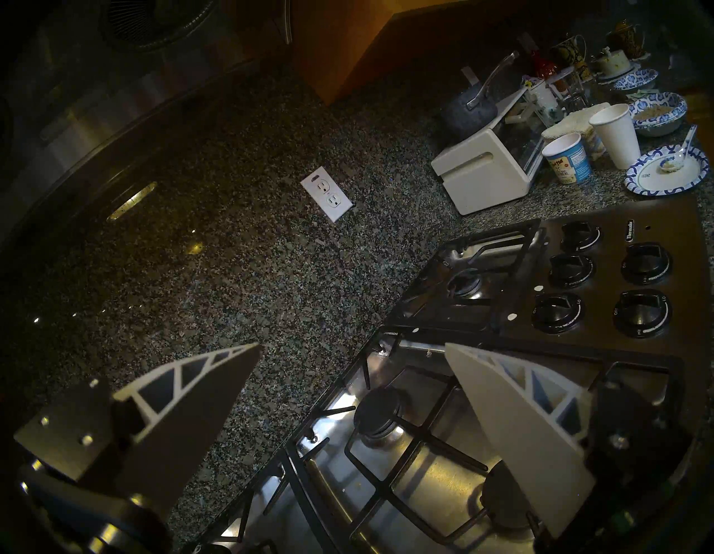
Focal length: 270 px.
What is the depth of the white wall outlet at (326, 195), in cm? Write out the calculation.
True size ≈ 11.2 cm
Endpoints: (310, 174), (342, 214)
Size in pixels = √((342 - 310)² + (214 - 174)²) = 51 px
Distance from the camera = focal length × true size / size in pixels = 270 × 11.2 / 51 = 59.3 cm
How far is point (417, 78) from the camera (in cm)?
76.4
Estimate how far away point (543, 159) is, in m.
0.64
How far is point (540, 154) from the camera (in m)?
0.64
